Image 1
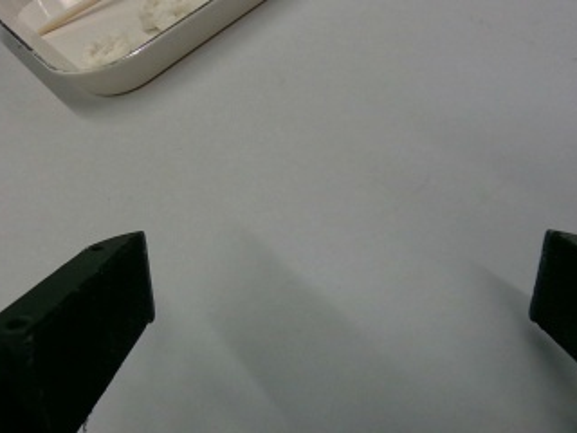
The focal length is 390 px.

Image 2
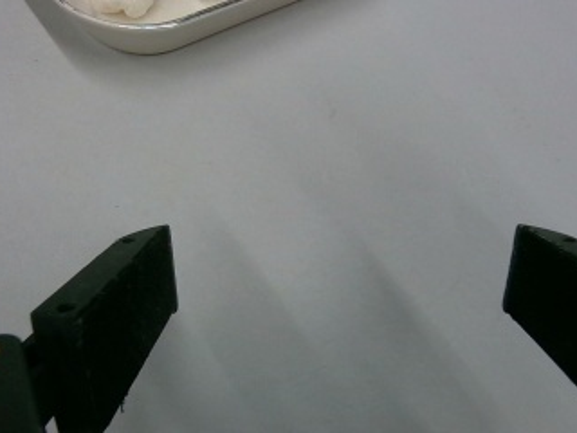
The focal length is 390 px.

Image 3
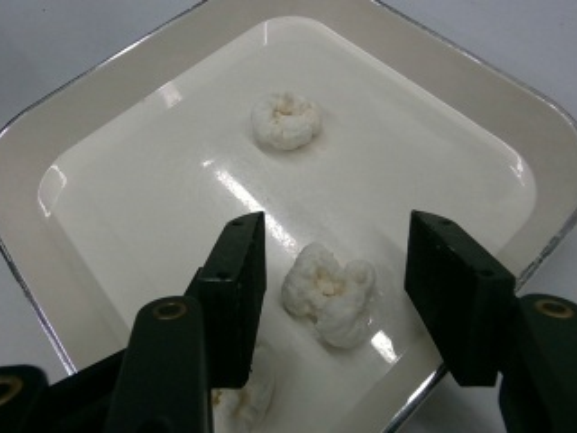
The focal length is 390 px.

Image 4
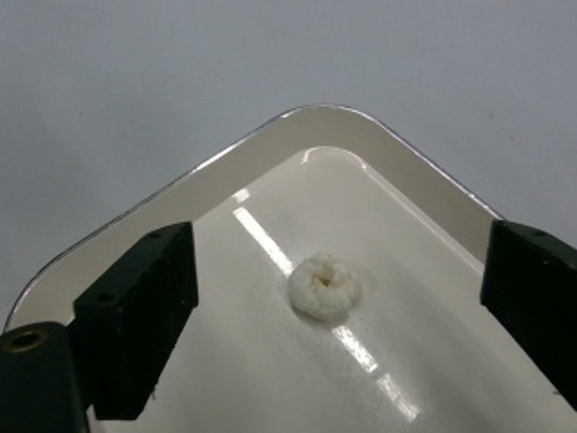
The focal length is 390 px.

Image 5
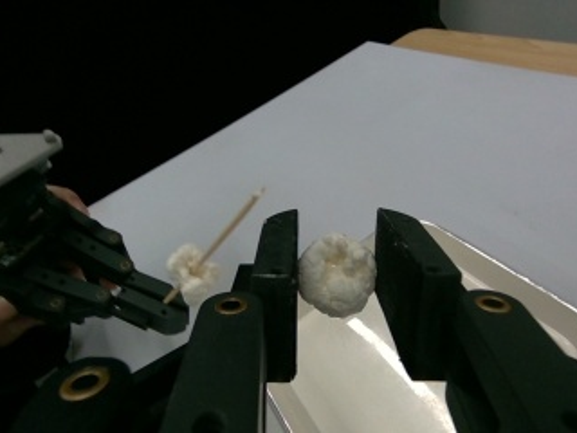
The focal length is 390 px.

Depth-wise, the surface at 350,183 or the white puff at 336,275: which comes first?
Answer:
white puff at 336,275
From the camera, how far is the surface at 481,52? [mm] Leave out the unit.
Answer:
481
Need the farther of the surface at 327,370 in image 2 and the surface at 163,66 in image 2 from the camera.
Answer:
surface at 163,66 in image 2
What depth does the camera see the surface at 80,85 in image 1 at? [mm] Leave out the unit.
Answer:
174
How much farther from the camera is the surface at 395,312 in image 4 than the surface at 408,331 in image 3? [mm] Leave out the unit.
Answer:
24
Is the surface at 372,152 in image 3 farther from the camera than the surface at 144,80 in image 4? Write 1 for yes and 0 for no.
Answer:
0
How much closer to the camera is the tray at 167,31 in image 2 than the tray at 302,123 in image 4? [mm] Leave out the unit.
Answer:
30
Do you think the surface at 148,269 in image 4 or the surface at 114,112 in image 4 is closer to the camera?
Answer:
surface at 148,269 in image 4
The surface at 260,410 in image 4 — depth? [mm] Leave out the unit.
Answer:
119
